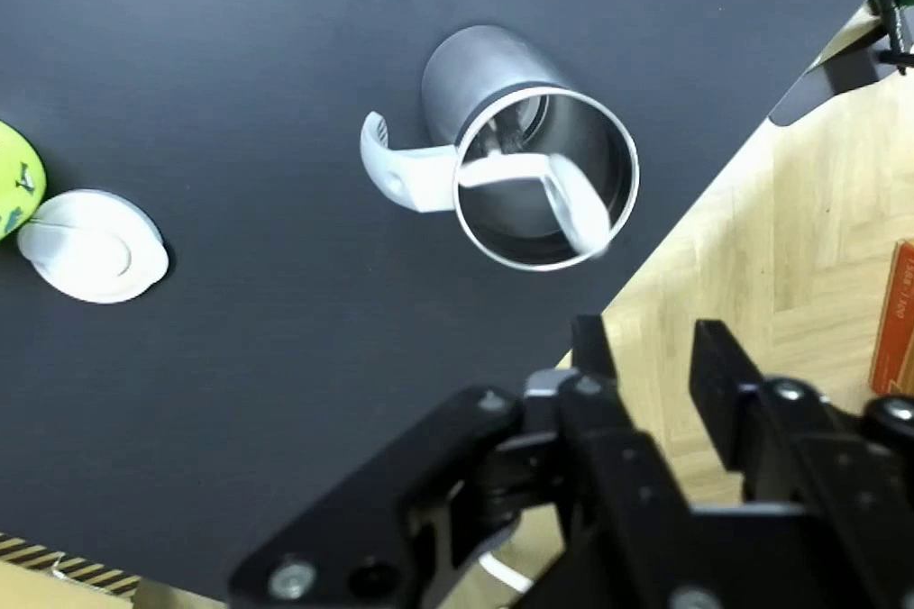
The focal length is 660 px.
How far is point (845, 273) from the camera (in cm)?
154.6
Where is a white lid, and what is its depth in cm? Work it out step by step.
Position in the image: (91, 247)
Edges: (51, 284), (139, 209)
Size in the image = sqrt((139 - 51)**2 + (284 - 209)**2) = 116 px
True size ~ 8.7 cm
Depth = focal length * true size / size in the image = 660 * 8.7 / 116 = 49.5 cm
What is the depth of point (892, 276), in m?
1.566
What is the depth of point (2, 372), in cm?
52.2
